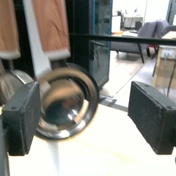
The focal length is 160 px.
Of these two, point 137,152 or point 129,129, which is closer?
point 137,152

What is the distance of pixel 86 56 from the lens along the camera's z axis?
5.190 feet

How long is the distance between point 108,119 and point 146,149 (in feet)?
0.480

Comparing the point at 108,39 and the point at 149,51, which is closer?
the point at 108,39

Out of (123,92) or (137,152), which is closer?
(137,152)

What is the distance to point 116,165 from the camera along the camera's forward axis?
0.372m

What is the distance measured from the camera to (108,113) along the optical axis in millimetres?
560

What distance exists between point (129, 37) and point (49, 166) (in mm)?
976

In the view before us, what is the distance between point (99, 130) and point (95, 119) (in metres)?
0.054

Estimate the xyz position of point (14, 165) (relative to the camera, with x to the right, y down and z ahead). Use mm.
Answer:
(-174, 184, 361)

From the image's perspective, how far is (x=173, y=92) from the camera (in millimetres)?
2146

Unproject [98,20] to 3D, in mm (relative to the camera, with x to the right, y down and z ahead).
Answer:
(113, -735, 1756)

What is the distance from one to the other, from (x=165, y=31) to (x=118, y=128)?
203.2 cm

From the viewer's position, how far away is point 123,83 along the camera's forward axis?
2.375m

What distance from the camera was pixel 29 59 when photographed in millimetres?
1455

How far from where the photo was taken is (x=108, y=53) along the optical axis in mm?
2288

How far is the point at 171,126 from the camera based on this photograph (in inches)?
2.94
